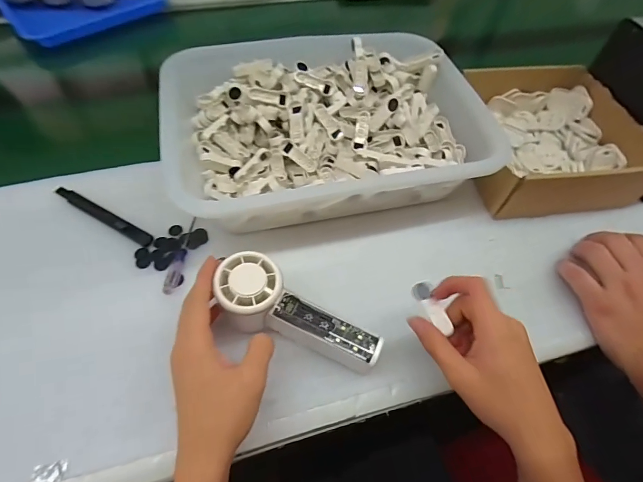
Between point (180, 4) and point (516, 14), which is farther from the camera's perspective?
point (516, 14)

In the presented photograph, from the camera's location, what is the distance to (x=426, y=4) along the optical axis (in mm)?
817

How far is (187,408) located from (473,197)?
382mm

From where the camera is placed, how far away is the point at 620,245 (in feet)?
1.22

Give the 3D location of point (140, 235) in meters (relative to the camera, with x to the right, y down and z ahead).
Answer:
(-0.191, -0.006, 0.393)

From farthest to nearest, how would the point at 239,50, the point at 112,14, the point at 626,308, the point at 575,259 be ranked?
the point at 112,14, the point at 239,50, the point at 575,259, the point at 626,308

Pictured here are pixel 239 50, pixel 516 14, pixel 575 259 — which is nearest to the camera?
pixel 575 259

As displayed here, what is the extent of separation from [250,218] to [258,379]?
17.3 centimetres

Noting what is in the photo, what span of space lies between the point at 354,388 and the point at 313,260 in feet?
0.48

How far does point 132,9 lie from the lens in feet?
2.17

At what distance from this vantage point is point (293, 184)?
40.7 centimetres

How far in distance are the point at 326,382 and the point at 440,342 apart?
0.10 m

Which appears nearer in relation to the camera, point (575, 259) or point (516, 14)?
point (575, 259)

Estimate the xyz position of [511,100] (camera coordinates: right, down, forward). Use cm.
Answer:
(26.8, -19.8, 52.4)

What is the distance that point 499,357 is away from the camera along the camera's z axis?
10.58 inches

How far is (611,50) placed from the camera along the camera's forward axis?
0.47 m

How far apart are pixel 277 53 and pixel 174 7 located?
1.115ft

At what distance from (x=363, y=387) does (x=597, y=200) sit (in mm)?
410

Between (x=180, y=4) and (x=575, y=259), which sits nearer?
(x=575, y=259)

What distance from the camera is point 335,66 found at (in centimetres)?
49.3

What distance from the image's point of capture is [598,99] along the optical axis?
0.49 m

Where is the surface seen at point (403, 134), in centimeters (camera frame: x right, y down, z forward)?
(9.8, -12.7, 44.6)

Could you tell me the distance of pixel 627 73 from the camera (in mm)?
451
